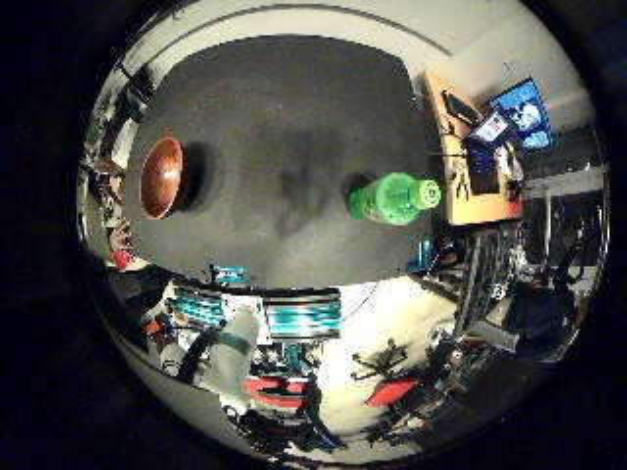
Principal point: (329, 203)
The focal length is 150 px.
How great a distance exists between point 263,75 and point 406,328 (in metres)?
2.242

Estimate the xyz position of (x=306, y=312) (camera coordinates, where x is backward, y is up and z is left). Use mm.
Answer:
(-382, -340, 104)

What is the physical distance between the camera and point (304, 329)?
1.219 feet

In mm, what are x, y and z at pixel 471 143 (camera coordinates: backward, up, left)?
(-468, 245, -555)

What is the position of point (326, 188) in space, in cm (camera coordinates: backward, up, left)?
(-34.5, 3.0, 3.3)

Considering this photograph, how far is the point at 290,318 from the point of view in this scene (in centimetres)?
36.7

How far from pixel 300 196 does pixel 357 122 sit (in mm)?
258

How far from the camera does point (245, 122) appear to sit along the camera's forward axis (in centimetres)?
31.8

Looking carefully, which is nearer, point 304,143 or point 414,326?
point 304,143

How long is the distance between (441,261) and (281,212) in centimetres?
154.9

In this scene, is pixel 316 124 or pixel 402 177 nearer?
pixel 402 177

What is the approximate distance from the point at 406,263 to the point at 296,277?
0.292 m

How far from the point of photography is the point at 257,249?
29.6 cm

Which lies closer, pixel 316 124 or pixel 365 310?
pixel 316 124

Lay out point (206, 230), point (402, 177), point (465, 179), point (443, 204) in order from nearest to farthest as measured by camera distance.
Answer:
1. point (402, 177)
2. point (206, 230)
3. point (465, 179)
4. point (443, 204)

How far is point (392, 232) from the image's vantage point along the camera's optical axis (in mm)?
373

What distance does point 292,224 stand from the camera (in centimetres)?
32.0

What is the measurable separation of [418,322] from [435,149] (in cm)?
180.6

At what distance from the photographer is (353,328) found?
43.52 inches

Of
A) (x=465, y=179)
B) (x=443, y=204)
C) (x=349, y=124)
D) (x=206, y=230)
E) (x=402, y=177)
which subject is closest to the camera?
(x=402, y=177)

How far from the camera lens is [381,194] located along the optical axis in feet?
0.607

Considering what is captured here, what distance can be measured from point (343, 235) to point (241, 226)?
23.7 centimetres

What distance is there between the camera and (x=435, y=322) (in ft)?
4.341
